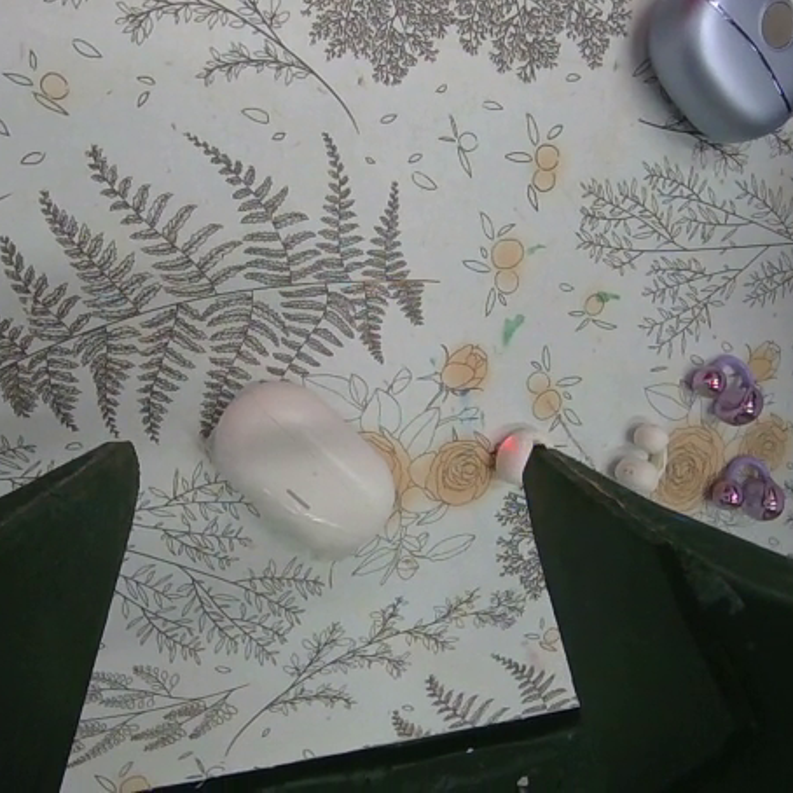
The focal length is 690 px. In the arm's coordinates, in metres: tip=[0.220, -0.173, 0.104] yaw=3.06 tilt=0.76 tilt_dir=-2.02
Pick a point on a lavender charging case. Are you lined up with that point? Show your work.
Lavender charging case: at (729, 41)
Where the gripper would land, going straight down: (262, 400)
Error right in the image ≈ 0.154 m
Error up in the image ≈ 0.115 m
Image right, in the arm's axes = (cos(yaw), sin(yaw)) = (cos(3.06), sin(3.06)) = (-0.997, 0.082)
Image up, in the arm's axes = (-sin(yaw), cos(yaw)) = (-0.082, -0.997)
Move = error right · image right + error up · image up = 0.154 · (-0.997, 0.082) + 0.115 · (-0.082, -0.997) = (-0.163, -0.102) m
Target = tip + move = (0.220, -0.173) + (-0.163, -0.102) = (0.057, -0.275) m
Length of the move = √((-0.163)² + (-0.102)²) = 0.192 m
Lined up (within 0.02 m)? 0.192 ≥ 0.02, so no
